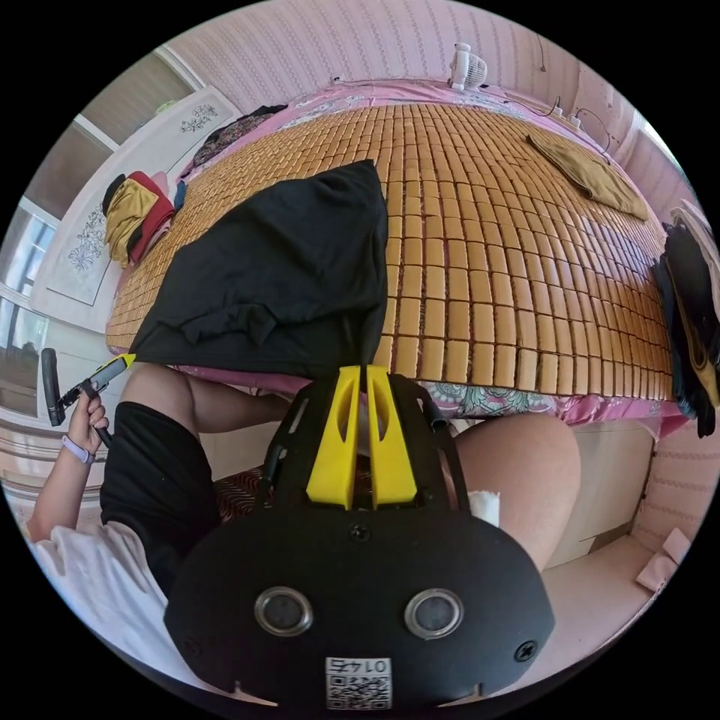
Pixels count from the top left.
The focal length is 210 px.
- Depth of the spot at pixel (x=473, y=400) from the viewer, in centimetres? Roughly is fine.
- 22 centimetres
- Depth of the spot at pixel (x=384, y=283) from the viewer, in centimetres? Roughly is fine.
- 22 centimetres
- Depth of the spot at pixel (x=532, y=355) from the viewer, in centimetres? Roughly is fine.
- 18 centimetres
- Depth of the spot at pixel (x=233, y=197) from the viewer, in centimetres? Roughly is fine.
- 38 centimetres
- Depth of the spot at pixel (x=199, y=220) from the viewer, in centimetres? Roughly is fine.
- 41 centimetres
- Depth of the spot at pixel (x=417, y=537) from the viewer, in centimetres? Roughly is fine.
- 4 centimetres
